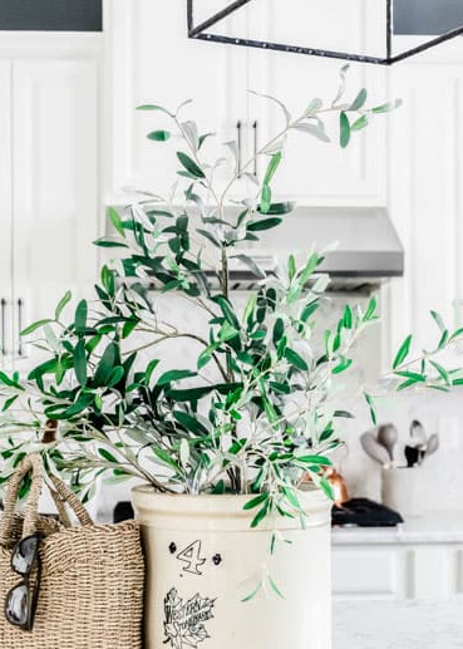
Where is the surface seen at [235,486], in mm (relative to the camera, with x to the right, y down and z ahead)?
(4, 169, 1051)

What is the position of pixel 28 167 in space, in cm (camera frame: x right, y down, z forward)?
(-67, -51, 332)

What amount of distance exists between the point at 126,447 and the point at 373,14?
2.62 m

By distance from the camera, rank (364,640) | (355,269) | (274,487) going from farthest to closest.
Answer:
(355,269) → (364,640) → (274,487)

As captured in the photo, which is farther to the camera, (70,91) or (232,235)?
(70,91)

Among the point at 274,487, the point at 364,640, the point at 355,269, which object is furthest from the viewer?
the point at 355,269

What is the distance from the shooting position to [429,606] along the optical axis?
1.53m

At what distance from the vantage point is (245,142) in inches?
129

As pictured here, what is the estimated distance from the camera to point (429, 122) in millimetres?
3434

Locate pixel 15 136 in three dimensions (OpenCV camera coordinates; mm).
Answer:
(-706, -614, 3325)

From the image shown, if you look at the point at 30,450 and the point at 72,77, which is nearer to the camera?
the point at 30,450

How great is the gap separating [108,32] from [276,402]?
98.6 inches

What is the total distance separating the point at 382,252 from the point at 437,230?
303 millimetres

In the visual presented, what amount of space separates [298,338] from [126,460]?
22cm

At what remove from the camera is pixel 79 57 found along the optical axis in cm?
337

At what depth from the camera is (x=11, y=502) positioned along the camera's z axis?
41.5 inches

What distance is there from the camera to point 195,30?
1.35 metres

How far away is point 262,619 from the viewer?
1009mm

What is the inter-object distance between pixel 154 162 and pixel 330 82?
623 millimetres

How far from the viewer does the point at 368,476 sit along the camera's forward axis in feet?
11.9

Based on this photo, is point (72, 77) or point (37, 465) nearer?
point (37, 465)

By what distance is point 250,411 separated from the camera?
1018 mm

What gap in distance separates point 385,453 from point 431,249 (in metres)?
0.70
